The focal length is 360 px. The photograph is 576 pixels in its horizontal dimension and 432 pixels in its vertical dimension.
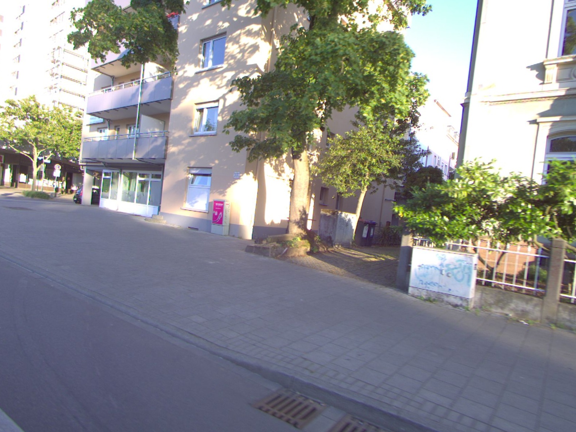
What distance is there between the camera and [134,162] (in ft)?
70.3

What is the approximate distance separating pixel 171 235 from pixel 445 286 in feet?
30.5

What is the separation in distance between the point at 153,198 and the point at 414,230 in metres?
17.3

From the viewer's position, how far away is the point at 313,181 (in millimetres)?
17413

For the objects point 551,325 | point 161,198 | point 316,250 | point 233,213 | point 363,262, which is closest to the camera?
point 551,325

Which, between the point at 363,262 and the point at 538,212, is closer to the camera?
the point at 538,212

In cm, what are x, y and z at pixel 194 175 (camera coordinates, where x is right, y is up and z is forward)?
(-426, 177, 1647)

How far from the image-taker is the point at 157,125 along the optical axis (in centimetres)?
1980

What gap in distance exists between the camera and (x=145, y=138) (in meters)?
18.4

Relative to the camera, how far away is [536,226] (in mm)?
6018

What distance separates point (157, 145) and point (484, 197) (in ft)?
50.0

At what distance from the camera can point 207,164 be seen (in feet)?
50.3

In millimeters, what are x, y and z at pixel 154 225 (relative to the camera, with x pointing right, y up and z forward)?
(-5816, -392, 15581)

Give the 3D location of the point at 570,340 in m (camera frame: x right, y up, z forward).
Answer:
(4.14, -1.75, 5.07)

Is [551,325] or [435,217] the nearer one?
[551,325]

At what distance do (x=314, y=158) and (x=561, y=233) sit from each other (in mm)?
11875

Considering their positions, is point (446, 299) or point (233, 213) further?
point (233, 213)

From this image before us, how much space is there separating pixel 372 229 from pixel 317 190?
3947 millimetres

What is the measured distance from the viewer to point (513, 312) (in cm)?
609

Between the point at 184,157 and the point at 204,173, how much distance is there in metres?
1.59

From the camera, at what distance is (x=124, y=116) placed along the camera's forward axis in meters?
22.7

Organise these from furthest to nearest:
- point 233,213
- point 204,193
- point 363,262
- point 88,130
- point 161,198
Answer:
point 88,130 → point 161,198 → point 204,193 → point 233,213 → point 363,262

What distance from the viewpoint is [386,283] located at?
25.9ft
